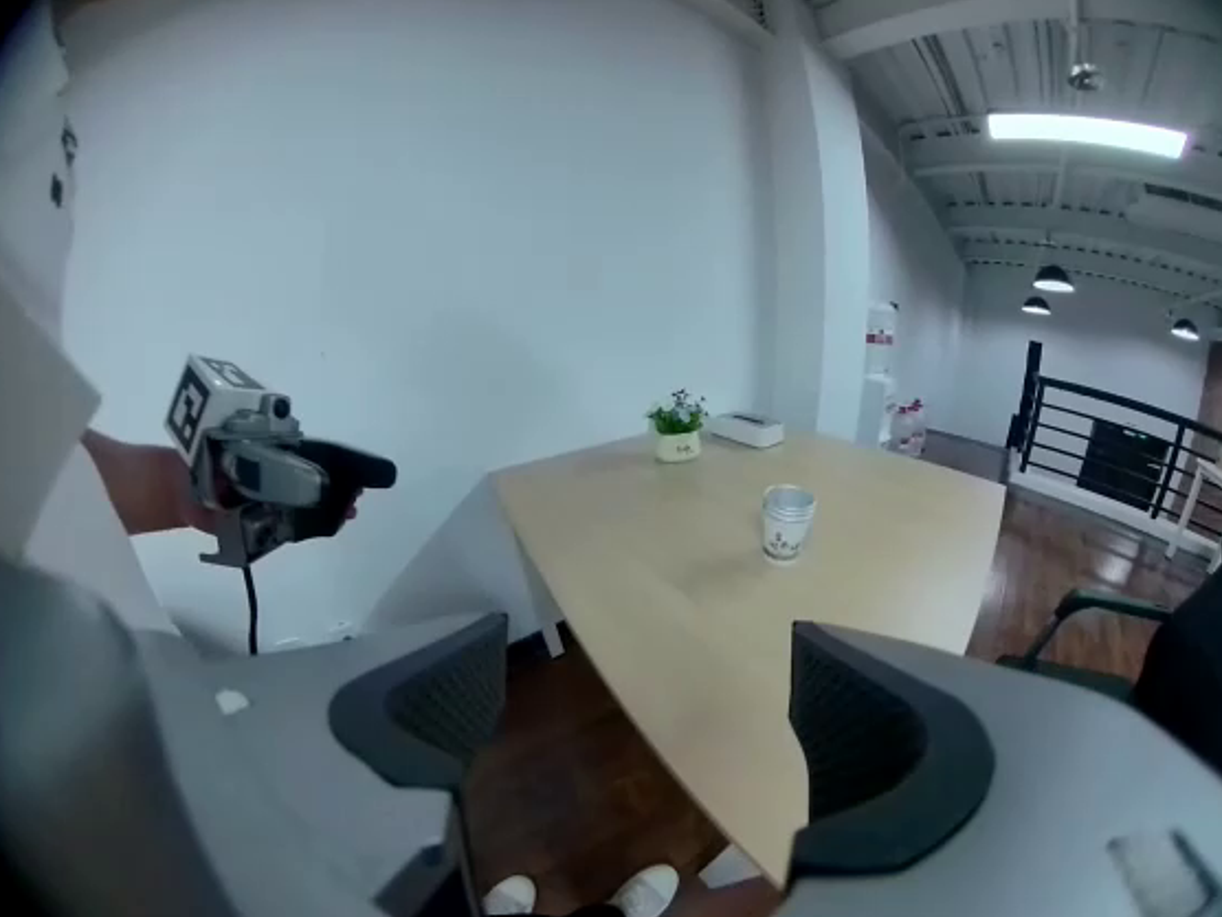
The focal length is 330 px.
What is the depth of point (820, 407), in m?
1.407
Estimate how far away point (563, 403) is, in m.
1.010
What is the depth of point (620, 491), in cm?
77.2
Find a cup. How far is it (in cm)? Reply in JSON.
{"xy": [790, 520], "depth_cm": 46.1}
